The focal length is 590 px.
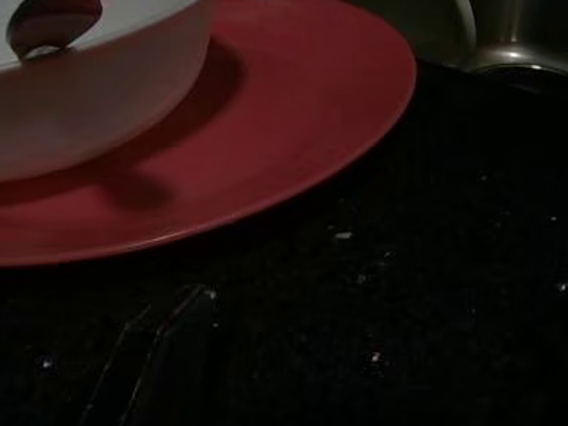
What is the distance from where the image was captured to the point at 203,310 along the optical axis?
0.317 ft

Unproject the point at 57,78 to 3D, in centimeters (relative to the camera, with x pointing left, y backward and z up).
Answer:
(5.4, -14.7, 3.2)

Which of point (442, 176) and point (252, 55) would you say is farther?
point (252, 55)

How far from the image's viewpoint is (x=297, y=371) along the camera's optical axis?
4.41 inches

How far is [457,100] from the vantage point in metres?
0.214

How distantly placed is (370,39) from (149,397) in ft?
0.596

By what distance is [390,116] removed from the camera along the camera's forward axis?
17.2cm

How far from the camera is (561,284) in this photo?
12.1 centimetres

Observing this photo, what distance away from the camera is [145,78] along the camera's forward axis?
0.167 m

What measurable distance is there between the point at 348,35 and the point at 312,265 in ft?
0.432

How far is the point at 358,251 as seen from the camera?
13.7cm

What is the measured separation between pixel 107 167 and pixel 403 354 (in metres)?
0.120

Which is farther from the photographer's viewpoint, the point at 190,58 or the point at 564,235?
the point at 190,58

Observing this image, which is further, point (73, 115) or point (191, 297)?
point (73, 115)

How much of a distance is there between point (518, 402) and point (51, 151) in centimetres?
13.4

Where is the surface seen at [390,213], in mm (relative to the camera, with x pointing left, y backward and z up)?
(-28, -152, 0)

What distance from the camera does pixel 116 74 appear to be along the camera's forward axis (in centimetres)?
15.8
